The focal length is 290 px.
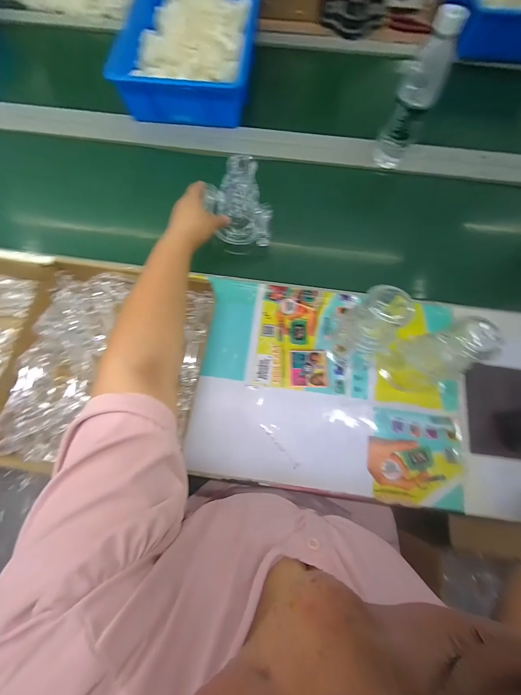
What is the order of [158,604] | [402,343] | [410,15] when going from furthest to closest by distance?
[410,15]
[402,343]
[158,604]

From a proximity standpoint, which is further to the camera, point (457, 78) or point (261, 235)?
point (457, 78)

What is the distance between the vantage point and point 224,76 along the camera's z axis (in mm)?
623

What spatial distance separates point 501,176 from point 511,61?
0.945 feet

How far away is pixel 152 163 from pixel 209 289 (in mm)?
1214

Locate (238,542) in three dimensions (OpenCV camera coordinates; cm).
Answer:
(-2.1, 18.3, 27.1)

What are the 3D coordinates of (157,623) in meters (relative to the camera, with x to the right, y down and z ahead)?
(-0.065, 0.173, 0.182)

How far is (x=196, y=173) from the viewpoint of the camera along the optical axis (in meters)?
1.352

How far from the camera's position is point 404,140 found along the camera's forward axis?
1.881ft

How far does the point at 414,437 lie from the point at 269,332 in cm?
28.5

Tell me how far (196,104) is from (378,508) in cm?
88.9

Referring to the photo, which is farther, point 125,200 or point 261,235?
point 125,200

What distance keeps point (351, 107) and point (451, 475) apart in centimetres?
114.7

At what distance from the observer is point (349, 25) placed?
745 millimetres

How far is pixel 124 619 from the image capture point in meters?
0.170

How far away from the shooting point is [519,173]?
2.250 feet

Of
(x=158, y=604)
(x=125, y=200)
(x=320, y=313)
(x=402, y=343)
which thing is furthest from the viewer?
(x=125, y=200)

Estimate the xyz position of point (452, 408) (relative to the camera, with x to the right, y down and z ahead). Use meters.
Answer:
(0.309, 0.099, 0.466)

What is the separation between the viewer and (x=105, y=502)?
0.211 m

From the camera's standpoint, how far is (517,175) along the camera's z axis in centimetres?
68.7

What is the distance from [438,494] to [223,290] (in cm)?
46.7

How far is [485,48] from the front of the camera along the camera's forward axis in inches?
27.29

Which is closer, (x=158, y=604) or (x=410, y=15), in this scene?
(x=158, y=604)
